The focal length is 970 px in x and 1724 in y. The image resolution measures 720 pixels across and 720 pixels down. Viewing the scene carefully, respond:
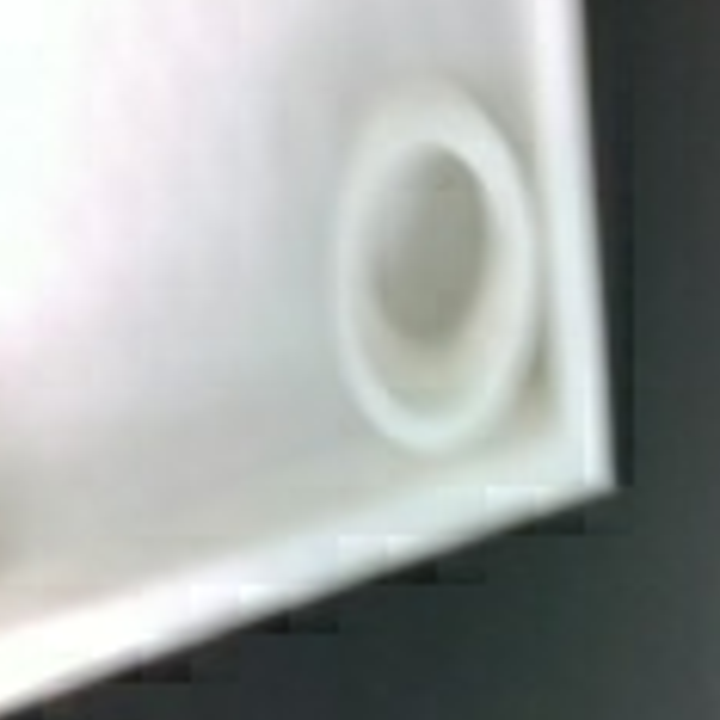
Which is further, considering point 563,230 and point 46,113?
point 46,113

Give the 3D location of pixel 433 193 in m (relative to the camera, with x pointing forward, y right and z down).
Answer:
(0.178, 0.014, -0.017)

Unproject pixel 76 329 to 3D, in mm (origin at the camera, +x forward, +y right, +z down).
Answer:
(184, -52, -3)

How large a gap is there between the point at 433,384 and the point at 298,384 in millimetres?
33

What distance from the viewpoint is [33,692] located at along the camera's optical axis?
195 millimetres

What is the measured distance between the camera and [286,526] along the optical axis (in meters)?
0.159

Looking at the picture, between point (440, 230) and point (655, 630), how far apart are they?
6.4 cm

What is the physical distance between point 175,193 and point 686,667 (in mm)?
113

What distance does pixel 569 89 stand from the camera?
177mm

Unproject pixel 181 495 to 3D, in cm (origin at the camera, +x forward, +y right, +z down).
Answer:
(18.7, -3.4, 1.4)

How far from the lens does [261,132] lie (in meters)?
0.179

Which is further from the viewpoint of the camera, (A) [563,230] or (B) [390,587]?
(B) [390,587]

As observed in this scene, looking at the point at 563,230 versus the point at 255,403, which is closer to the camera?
the point at 563,230

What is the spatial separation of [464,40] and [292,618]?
0.071 meters

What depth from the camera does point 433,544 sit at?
0.190 metres

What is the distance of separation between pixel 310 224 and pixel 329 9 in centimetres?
2.2

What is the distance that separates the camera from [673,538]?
0.189m

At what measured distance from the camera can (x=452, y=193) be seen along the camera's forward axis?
17.8cm

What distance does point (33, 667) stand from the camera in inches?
6.32

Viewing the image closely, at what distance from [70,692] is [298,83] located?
81 millimetres

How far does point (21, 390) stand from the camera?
0.186 m
